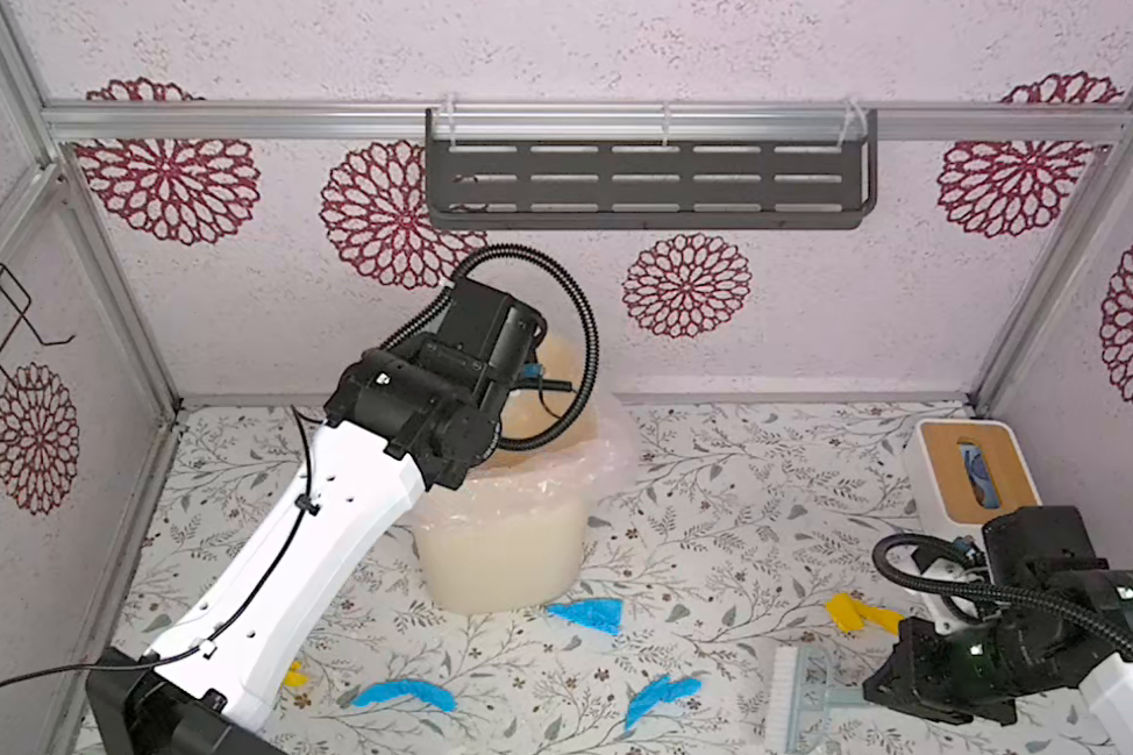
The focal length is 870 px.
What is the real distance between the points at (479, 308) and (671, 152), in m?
0.48
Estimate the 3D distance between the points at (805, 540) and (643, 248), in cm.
42.3
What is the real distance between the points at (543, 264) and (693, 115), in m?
0.45
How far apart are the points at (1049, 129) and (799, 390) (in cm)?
45.3
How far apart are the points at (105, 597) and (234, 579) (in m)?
0.71
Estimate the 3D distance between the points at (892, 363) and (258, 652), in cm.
106.1
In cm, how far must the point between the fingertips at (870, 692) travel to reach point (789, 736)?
11.0
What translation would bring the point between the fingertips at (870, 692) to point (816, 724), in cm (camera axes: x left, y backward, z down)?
-0.9, -17.8, 7.7
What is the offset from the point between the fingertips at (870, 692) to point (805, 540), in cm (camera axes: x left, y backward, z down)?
-4.5, -33.2, -11.1
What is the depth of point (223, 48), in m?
0.90
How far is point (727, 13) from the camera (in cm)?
87.3
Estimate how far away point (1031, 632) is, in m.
0.56
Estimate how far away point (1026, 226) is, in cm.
107.6
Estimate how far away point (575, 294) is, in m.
0.61
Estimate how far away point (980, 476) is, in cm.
109.9
